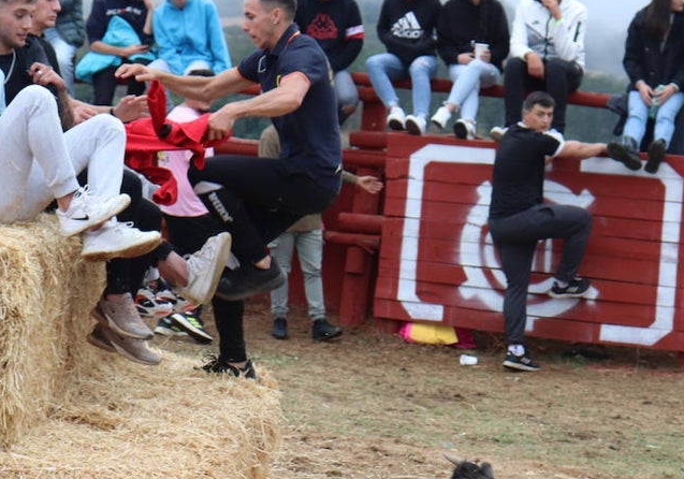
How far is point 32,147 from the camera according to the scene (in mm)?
6373

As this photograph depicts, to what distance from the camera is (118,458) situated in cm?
596

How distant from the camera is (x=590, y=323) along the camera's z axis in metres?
13.0

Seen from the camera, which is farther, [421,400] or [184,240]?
[421,400]

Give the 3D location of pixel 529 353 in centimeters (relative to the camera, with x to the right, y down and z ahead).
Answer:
(171, 104, 1319)

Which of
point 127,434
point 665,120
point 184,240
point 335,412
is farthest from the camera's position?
point 665,120

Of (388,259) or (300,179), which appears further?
(388,259)

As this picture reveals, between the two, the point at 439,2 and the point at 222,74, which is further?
the point at 439,2

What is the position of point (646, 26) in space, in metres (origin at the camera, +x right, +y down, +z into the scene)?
(2.69, -1.88, 13.00)

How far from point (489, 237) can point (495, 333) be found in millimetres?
896

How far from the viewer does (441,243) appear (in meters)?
13.4

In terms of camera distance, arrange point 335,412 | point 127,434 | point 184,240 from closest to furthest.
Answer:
point 127,434, point 184,240, point 335,412

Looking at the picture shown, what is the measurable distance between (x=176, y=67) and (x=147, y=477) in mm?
7882

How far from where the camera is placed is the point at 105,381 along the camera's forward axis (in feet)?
23.4

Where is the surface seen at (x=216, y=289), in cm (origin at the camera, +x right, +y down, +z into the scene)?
(-66, 26, 765)

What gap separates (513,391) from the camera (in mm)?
11955

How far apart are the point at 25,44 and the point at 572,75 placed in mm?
6542

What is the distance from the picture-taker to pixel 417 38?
13.6 meters

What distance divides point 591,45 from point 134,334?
1524 cm

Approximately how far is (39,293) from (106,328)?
4.62 feet

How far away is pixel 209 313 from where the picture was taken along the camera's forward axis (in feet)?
45.5

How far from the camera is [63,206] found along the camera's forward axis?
651cm

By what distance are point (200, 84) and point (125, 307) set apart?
1.55 metres
